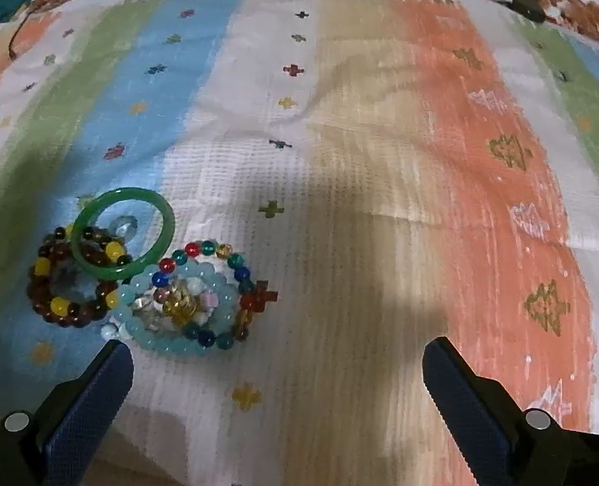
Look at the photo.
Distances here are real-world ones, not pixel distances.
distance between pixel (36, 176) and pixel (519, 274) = 39.3 centimetres
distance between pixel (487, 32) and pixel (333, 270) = 39.8 centimetres
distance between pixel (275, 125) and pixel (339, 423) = 21.5 centimetres
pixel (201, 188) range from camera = 24.6 centimetres
